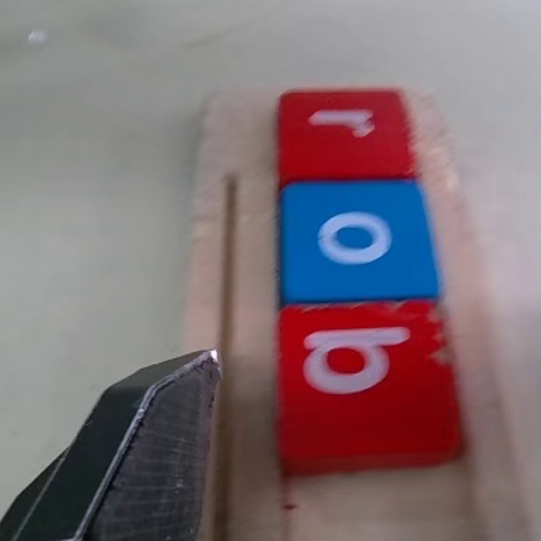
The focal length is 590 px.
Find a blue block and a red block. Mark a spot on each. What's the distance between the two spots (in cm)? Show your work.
Blue block: at (355, 236), depth ≈ 12.5 cm
Red block: at (366, 373), depth ≈ 10.8 cm
Gap in the image plane ≈ 2.8 cm
Depth gap = 12.5 − 10.8 = 1.7 cm
Total distance = √(gap in the image plane² + depth gap²) = √(2.8² + 1.7²) = 3.3 cm
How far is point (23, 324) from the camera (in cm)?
12.3
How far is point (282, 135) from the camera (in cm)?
14.1
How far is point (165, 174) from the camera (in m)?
0.146
